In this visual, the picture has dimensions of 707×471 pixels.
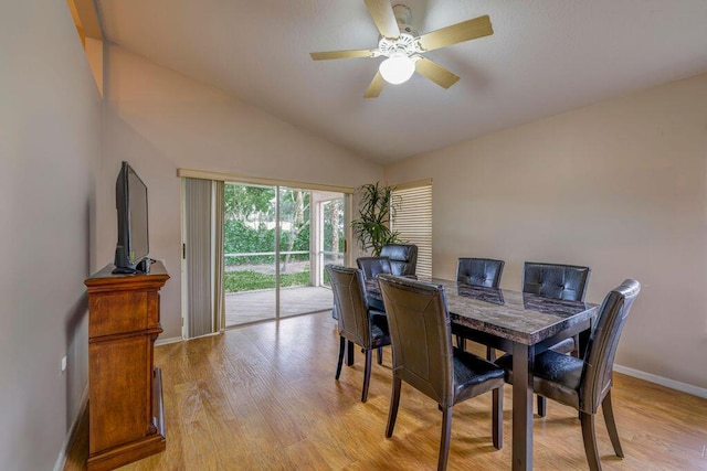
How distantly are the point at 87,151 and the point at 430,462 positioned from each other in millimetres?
3342

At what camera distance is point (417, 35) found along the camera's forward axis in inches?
79.0

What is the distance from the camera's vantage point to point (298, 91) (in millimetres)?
3484

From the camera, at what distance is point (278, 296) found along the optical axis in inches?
175

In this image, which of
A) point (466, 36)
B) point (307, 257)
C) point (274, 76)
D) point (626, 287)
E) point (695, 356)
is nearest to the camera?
point (626, 287)

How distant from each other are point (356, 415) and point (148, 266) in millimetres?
1785

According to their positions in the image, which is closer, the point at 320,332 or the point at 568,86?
the point at 568,86

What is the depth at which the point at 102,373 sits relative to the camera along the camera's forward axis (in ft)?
5.58

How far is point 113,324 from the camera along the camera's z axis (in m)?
1.70

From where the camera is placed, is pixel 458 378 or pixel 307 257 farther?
pixel 307 257

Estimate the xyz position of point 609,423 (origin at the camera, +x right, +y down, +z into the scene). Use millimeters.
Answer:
(1456, 1069, 1741)

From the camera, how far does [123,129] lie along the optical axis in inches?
129

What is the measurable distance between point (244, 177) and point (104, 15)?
76.3 inches

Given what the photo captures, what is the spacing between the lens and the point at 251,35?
2.72 meters

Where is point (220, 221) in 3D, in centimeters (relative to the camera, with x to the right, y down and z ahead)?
(-169, -18, 388)

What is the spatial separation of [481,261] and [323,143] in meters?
2.95

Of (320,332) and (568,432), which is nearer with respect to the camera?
(568,432)

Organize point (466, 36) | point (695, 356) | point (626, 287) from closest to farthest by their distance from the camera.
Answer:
point (626, 287) → point (466, 36) → point (695, 356)

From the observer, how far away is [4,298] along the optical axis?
45.1 inches

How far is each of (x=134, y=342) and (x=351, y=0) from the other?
2.62 m

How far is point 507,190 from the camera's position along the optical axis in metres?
3.61

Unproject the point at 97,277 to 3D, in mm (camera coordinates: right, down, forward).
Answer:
(-1409, 231, 1686)

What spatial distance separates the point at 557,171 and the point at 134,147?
14.8 ft
